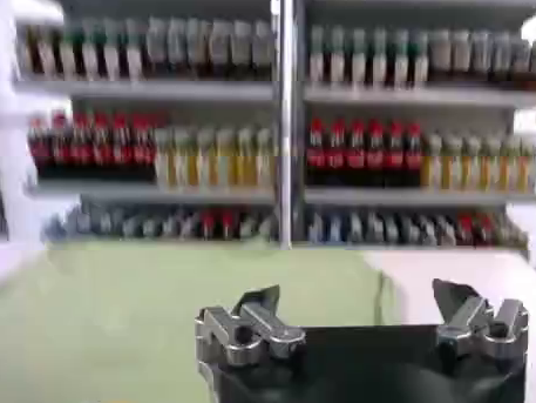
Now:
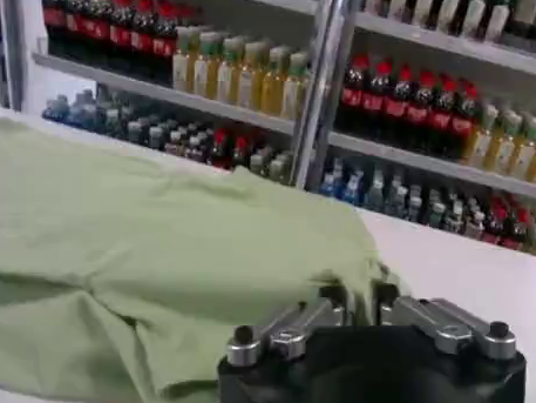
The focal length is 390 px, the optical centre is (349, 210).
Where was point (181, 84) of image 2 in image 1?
[164, 180]
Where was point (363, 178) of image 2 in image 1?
[342, 223]
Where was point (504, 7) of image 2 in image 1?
[424, 57]
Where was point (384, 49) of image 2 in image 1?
[333, 113]
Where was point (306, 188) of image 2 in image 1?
[293, 243]
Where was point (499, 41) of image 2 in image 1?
[426, 85]
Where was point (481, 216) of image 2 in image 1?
[452, 231]
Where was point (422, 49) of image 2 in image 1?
[365, 106]
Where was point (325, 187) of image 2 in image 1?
[311, 238]
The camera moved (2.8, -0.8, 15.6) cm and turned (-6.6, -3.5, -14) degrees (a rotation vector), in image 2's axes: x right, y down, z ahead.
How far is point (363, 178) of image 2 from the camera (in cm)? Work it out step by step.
Same point in image 1: (342, 223)
Lens distortion: small
Without the rotation = (342, 223) rotated by (6.6, 3.5, 14) degrees = (368, 179)
Parallax in x = 368 - 363 = 5 px, too small to triangulate
Estimated depth ≈ 139.8 cm
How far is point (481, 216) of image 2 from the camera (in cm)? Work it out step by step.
Same point in image 1: (452, 231)
Lens distortion: small
Without the rotation = (452, 231) rotated by (6.6, 3.5, 14) degrees = (475, 214)
Parallax in x = 475 - 481 = -6 px, too small to triangulate
Estimated depth ≈ 129.1 cm
